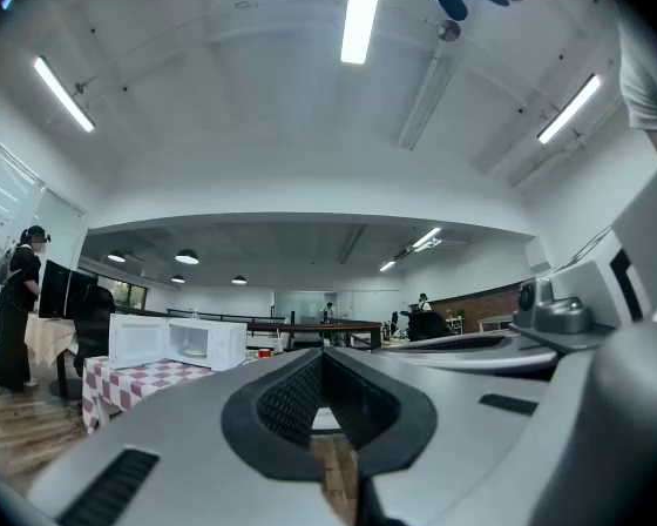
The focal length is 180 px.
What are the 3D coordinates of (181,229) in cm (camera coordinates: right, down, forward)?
(-423.4, -95.8, 410.6)

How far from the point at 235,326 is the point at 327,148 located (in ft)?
7.757

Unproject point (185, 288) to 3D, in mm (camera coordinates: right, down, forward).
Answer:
(-5227, 965, 5359)

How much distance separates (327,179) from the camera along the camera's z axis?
2.015 m

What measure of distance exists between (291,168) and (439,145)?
239.9cm

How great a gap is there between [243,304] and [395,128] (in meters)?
6.164

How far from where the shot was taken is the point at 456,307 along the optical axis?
4.619m

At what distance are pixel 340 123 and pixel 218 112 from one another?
1847 millimetres

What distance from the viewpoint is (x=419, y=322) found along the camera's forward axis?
3.462 feet

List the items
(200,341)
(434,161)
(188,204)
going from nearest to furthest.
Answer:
(200,341) → (188,204) → (434,161)

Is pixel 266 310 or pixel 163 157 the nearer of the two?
pixel 163 157

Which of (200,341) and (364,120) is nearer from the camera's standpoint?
(200,341)

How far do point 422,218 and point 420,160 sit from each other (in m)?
1.073

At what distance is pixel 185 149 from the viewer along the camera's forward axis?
204.2 centimetres

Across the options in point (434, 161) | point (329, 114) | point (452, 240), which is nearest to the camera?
point (329, 114)

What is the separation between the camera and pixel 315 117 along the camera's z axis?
2.083 meters

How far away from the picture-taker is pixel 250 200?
1.847m

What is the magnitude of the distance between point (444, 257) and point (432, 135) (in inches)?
155.96

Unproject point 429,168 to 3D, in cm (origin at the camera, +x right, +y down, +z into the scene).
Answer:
(151.7, -138.3, 225.2)

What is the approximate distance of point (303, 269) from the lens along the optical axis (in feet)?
18.981

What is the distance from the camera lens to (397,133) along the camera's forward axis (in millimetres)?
2238

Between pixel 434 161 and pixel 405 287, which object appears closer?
pixel 434 161

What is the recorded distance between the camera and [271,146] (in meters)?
2.104
